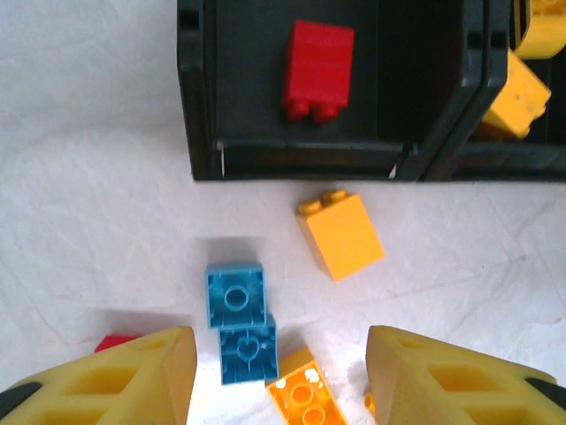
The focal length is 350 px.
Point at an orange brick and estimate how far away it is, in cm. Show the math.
Pixel: (301, 393)
Edge pixels: (279, 410), (326, 384)
Span in pixels = √((326 − 279)² + (410 − 384)²) = 54 px
Physical span ≈ 3.1 cm
Distance from the camera = focal length × physical span / span in pixels = 350 × 3.1 / 54 = 20.1 cm
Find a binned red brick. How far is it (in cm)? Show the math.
Pixel: (317, 70)
Edge pixels: (314, 118), (324, 24)
Span in pixels = √((324 − 314)² + (118 − 24)²) = 95 px
Physical span ≈ 4.7 cm
Distance from the camera = focal length × physical span / span in pixels = 350 × 4.7 / 95 = 17.3 cm
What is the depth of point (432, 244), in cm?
22.7
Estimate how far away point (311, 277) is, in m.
0.216
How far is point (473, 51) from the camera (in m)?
0.139
